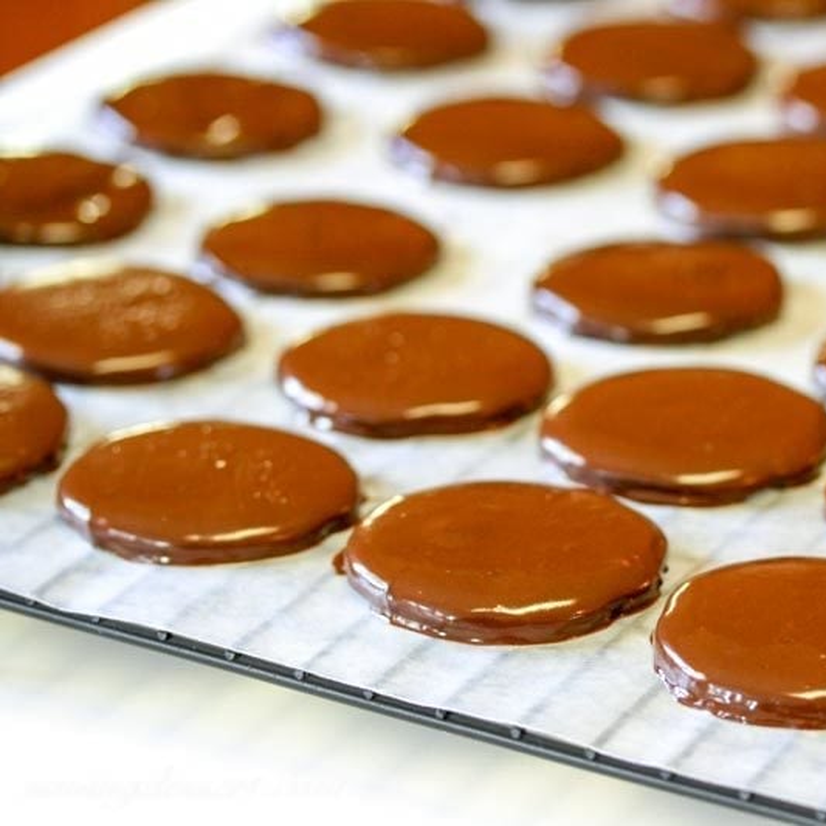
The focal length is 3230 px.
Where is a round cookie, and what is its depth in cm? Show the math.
Location: (504, 563)
Edges: (337, 563), (662, 563)
Apparent span = 662 - 337 = 325 px
True span: about 5.1 cm
Distance = focal length * true span / apparent span = 3230 * 5.1 / 325 = 50.7 cm
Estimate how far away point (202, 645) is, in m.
0.493
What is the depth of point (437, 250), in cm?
63.2
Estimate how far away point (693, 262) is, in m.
0.619
